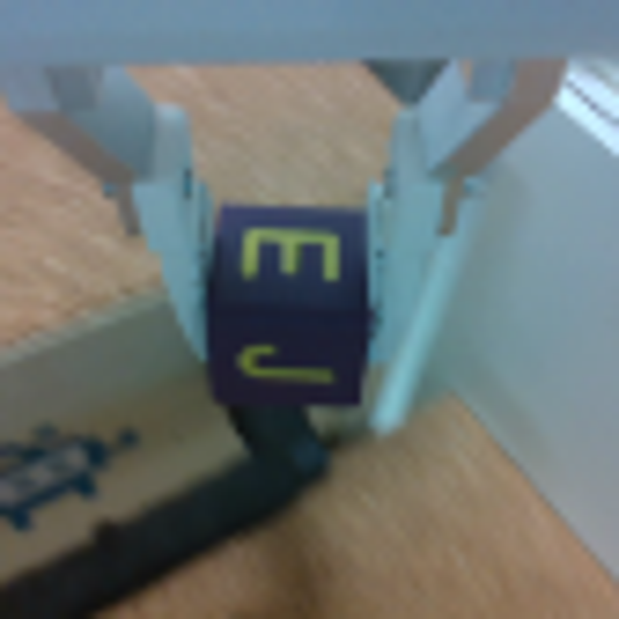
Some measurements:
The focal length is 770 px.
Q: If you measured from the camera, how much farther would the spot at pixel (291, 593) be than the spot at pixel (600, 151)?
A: Roughly 13.0 centimetres.
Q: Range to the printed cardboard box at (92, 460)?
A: Roughly 38.3 centimetres.
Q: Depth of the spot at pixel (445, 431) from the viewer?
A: Roughly 53.5 centimetres.
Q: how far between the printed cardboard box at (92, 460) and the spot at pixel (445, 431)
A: Roughly 25.0 centimetres.
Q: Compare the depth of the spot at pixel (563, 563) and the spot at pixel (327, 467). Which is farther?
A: The spot at pixel (563, 563).
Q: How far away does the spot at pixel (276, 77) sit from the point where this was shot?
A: Roughly 47.1 centimetres.
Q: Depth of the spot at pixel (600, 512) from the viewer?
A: Roughly 46.3 centimetres.
